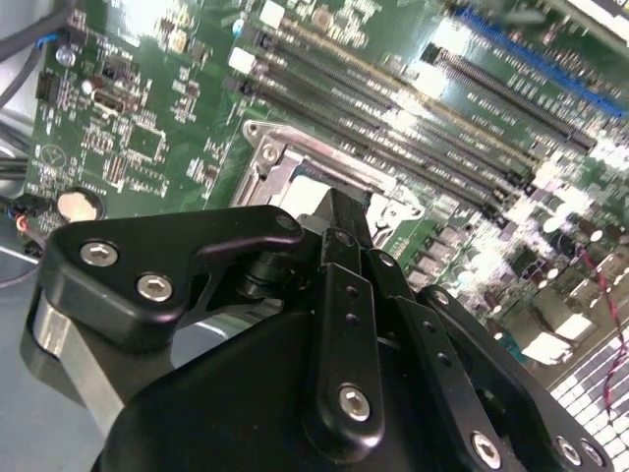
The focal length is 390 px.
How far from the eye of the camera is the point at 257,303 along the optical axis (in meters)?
0.112

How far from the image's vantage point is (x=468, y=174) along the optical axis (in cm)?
19.7

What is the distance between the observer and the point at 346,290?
95 mm

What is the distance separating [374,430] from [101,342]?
5.0 cm

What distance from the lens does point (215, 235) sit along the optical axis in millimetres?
95

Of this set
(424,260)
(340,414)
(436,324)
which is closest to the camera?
(340,414)

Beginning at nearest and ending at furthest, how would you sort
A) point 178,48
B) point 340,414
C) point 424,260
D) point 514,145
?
point 340,414 < point 178,48 < point 514,145 < point 424,260

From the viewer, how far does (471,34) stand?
6.66 inches

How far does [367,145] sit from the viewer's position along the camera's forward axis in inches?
7.52

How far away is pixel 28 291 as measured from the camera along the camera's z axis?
0.661ft

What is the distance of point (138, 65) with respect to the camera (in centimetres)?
17.6

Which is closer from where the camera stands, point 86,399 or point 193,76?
point 86,399

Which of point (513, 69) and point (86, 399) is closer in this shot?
point (86, 399)

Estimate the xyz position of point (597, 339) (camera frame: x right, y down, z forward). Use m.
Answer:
(0.155, 0.058, 0.209)

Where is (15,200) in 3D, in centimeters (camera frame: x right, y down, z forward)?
(-15.2, -1.7, 19.6)

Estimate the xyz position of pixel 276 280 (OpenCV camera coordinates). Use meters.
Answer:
(-0.011, 0.014, 0.113)

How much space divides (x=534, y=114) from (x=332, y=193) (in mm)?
103

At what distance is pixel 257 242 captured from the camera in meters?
0.103

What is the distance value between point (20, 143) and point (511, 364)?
9.80 inches

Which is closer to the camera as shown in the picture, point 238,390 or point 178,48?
point 238,390

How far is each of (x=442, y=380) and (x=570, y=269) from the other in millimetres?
189

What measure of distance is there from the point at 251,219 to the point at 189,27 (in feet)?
0.367

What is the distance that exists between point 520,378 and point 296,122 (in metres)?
0.141
